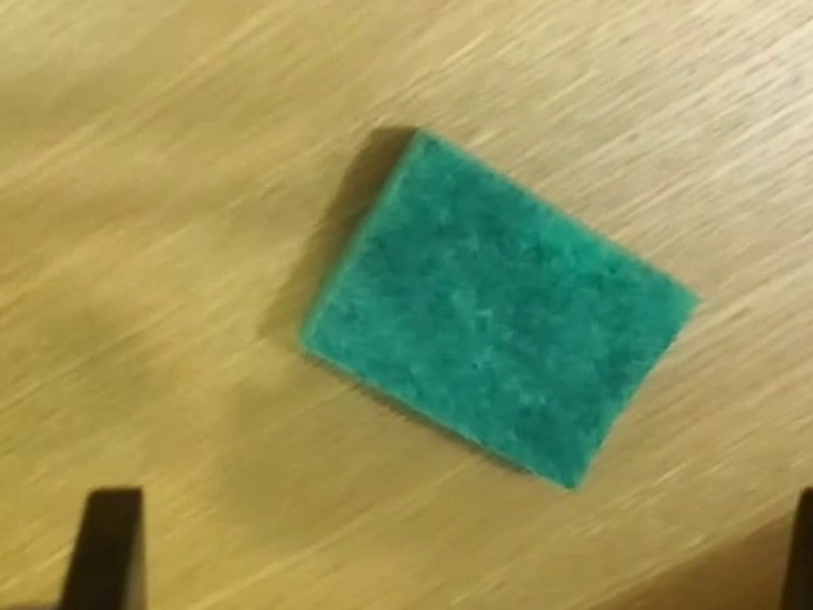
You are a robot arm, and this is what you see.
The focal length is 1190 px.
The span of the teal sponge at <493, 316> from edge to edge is 8 cm.
